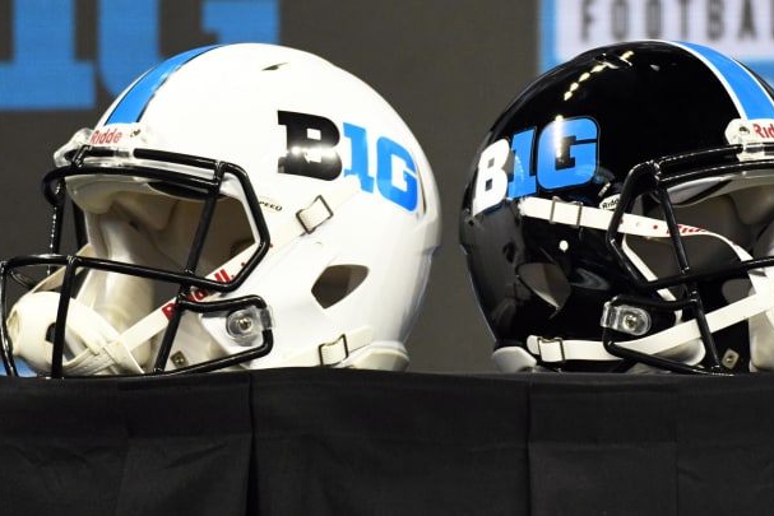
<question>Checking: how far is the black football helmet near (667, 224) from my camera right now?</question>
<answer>1.40 metres</answer>
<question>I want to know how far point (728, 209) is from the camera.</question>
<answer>1.50 metres</answer>
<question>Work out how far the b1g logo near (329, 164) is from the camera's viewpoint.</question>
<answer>1.46 metres</answer>
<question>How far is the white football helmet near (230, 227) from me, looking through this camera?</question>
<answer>1.54 metres</answer>
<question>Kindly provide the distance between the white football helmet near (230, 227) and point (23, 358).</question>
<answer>0.19 metres</answer>
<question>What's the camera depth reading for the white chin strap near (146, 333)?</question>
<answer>1.41 metres</answer>
